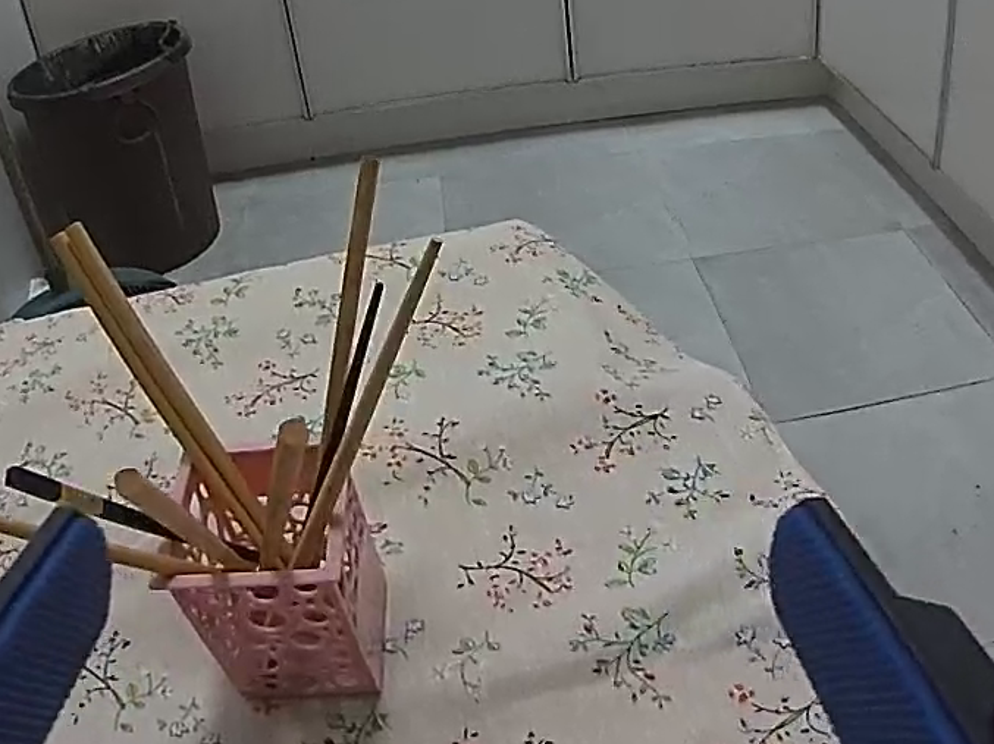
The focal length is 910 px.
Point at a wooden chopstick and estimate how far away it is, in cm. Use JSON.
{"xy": [348, 314], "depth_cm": 36.9}
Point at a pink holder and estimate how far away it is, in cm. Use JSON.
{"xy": [282, 633], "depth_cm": 35.0}
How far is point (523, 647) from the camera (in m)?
0.38
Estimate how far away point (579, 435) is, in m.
0.49
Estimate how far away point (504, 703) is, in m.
0.36
